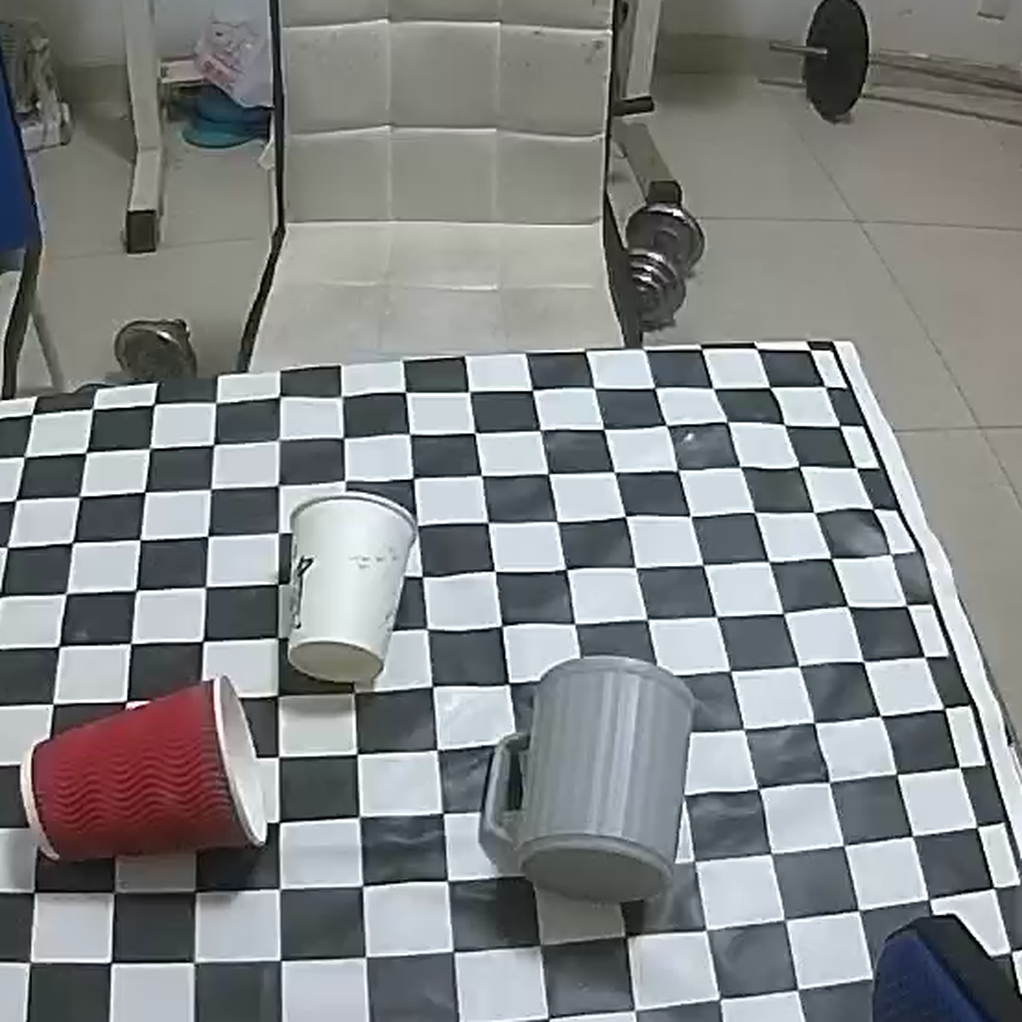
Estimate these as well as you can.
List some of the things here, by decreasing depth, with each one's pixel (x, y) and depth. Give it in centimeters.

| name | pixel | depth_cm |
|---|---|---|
| white paper cup | [349, 552] | 62.2 |
| red paper cup | [176, 772] | 52.9 |
| gray mug | [585, 801] | 52.6 |

